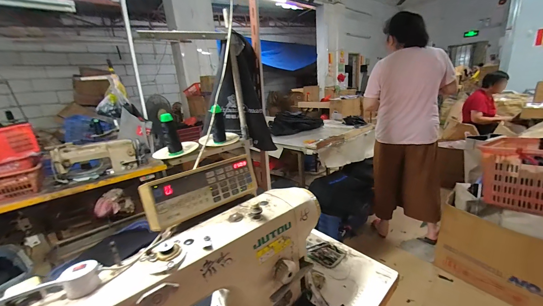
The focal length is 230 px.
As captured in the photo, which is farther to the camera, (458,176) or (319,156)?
(458,176)

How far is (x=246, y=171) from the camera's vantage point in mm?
506

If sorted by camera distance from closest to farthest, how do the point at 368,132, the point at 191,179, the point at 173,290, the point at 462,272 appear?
the point at 173,290 → the point at 191,179 → the point at 462,272 → the point at 368,132

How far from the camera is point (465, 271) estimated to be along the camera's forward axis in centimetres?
127.4

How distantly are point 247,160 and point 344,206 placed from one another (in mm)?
1281

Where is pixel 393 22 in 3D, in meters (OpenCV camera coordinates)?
(0.742, -0.793, 1.389)

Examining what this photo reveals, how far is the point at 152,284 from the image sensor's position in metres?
0.304

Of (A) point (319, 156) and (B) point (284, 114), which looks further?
(B) point (284, 114)

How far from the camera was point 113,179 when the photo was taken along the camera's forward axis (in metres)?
1.442

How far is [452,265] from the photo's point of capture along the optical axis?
1.329 meters

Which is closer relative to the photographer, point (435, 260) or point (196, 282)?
point (196, 282)

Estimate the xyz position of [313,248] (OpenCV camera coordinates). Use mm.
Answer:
(120, 270, 649)

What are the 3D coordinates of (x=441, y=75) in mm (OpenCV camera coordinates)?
(963, -436, 1292)

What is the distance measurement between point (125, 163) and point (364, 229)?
1.814m

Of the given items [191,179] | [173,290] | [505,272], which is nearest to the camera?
[173,290]

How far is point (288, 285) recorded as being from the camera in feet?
1.427

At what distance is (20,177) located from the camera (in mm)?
1184

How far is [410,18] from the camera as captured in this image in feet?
4.035

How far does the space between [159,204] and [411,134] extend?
1.466m

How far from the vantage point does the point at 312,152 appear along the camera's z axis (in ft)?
5.340

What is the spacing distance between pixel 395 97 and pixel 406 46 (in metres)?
0.287

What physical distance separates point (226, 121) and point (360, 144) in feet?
5.056

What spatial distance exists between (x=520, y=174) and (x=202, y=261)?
139.2cm
